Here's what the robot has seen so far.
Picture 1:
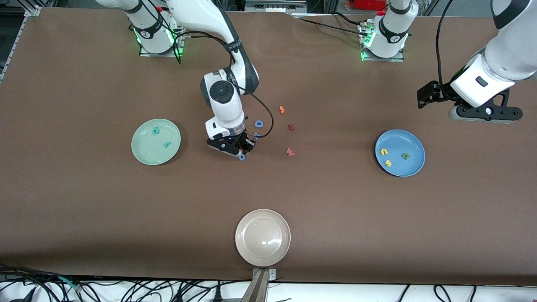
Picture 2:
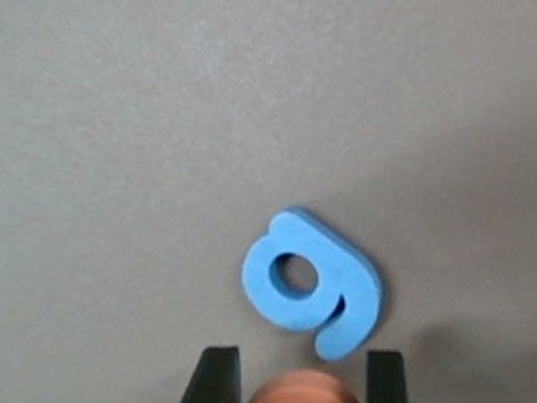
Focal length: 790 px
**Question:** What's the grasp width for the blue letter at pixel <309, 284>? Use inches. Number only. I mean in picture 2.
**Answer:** 1.3

